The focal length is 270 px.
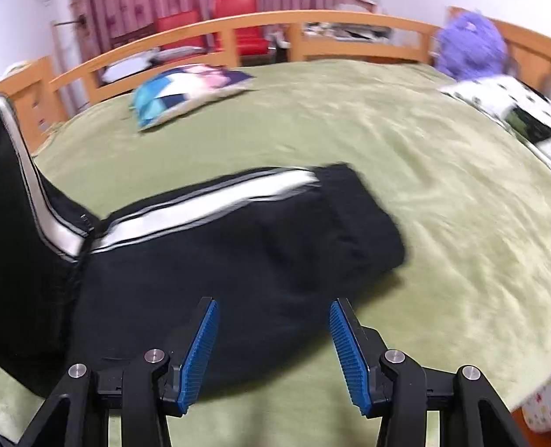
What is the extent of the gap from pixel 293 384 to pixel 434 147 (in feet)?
1.567

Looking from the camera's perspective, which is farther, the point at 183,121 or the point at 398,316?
the point at 183,121

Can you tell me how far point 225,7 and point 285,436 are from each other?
2401 mm

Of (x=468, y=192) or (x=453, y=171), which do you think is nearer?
(x=468, y=192)

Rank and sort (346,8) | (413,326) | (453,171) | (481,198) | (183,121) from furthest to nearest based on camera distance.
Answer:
(346,8) → (183,121) → (453,171) → (481,198) → (413,326)

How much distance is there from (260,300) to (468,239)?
26.3cm

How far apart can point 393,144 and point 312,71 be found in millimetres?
606

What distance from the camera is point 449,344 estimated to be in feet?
0.626

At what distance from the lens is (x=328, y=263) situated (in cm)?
24.1

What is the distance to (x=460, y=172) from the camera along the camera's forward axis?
381 mm

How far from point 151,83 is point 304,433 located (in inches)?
34.21

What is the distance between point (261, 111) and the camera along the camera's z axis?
62.2 cm

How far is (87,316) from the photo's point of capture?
0.228m

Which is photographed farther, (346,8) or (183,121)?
(346,8)

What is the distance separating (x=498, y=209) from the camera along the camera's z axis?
30.8 centimetres

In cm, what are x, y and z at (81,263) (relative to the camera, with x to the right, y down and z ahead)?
(-24.2, 4.7, 27.1)

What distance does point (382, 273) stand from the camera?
0.744ft

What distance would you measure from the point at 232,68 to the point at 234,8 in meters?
1.248

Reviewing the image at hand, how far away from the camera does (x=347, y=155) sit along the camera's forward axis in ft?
1.436

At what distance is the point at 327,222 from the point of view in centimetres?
25.8

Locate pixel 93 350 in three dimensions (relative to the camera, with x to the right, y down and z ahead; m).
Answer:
(-0.180, 0.122, 0.200)

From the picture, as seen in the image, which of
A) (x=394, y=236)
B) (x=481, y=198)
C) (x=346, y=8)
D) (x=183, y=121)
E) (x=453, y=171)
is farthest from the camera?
(x=346, y=8)

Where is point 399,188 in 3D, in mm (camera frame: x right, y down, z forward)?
(180, -53, 361)
